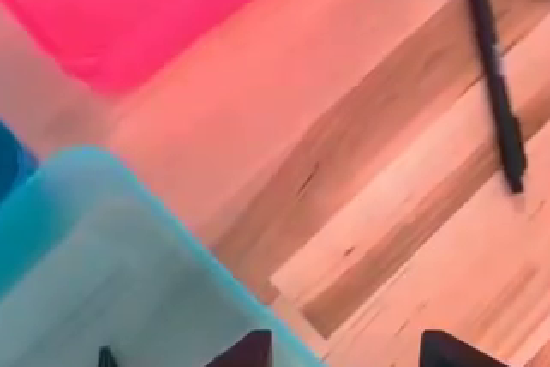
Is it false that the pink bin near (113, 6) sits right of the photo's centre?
Yes
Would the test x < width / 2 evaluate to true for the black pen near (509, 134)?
No
